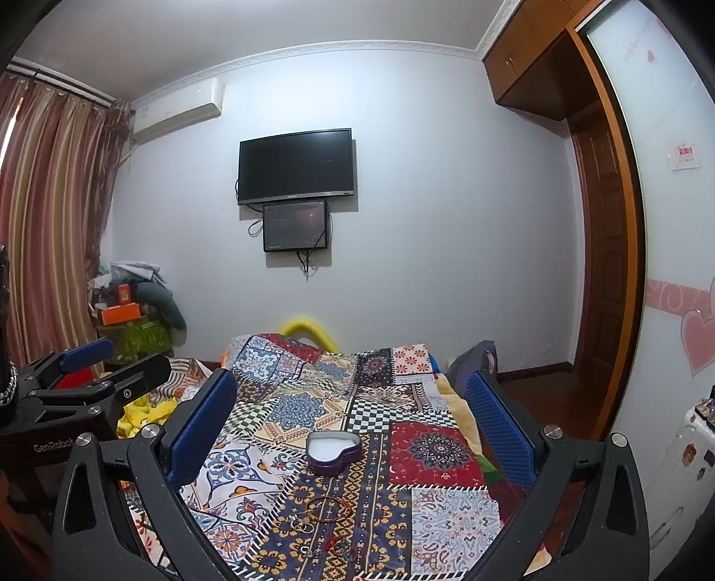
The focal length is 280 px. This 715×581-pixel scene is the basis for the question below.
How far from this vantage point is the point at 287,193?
1.536 metres

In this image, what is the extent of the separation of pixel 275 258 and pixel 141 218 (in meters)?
1.231

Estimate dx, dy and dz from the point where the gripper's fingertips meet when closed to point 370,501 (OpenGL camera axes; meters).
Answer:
(0.029, -0.253, -0.180)

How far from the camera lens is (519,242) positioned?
1.577m

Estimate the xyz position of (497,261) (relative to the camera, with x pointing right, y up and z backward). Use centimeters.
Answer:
(97.0, 22.3, -160.6)

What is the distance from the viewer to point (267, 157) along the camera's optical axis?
4.935 feet

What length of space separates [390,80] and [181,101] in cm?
153.4

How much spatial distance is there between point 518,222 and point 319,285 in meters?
1.388

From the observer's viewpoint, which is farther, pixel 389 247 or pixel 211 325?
pixel 211 325

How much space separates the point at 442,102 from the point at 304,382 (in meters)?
1.866

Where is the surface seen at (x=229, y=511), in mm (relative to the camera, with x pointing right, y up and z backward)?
(-158, -287, -260)

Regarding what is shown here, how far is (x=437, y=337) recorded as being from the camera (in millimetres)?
1701

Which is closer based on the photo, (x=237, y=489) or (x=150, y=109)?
(x=237, y=489)

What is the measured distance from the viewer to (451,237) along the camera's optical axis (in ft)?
5.244

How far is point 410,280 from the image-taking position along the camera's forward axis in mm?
1652

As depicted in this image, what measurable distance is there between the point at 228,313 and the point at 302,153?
3.741 feet

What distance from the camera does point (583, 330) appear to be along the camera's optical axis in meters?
1.504

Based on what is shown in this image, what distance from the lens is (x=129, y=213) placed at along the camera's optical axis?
65.42 inches

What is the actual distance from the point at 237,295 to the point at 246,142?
39.68 inches

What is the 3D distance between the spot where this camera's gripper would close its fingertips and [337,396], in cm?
54.9

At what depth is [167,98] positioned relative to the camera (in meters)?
1.379

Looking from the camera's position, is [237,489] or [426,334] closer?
[237,489]

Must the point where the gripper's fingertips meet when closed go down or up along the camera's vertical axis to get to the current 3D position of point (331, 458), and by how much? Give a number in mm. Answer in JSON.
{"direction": "down", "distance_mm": 223}

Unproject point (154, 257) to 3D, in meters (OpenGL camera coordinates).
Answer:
(-1.461, 0.289, -1.701)

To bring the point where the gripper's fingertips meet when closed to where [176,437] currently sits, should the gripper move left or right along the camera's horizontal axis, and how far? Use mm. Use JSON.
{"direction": "left", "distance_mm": 58}
